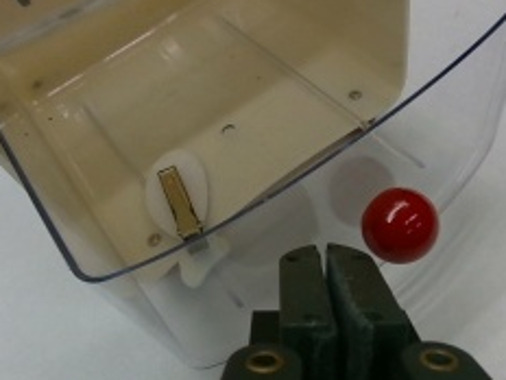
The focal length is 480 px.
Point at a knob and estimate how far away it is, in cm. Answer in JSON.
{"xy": [400, 226], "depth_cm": 9.1}
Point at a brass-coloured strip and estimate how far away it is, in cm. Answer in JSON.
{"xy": [182, 204], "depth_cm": 17.3}
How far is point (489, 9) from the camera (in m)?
0.220
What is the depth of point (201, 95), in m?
0.202
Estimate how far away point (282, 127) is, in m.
0.184
